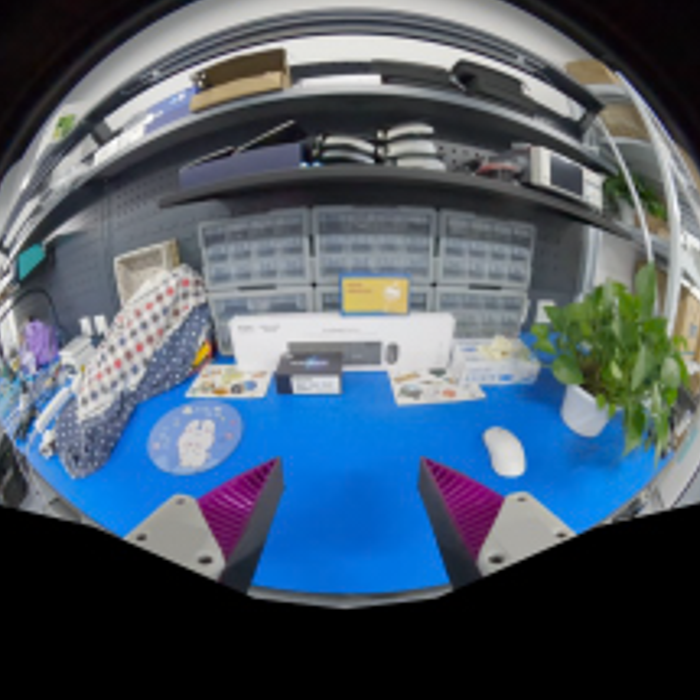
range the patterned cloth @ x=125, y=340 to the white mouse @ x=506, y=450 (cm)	82.3
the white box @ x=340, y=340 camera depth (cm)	65.1
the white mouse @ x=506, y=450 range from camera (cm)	39.5
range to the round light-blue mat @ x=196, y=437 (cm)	47.0
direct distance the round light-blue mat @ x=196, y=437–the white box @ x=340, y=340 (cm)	37.7
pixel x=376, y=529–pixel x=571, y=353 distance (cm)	46.7
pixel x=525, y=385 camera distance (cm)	60.5
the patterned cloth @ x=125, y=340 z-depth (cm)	51.9
